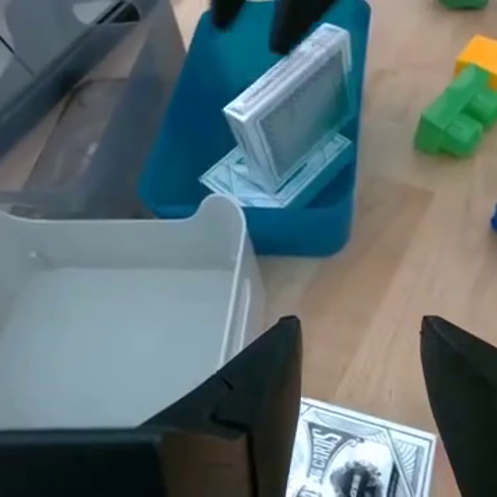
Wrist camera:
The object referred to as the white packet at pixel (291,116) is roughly 3.6 inches long.
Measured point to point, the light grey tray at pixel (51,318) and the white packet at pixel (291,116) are 8.2 inches apart.
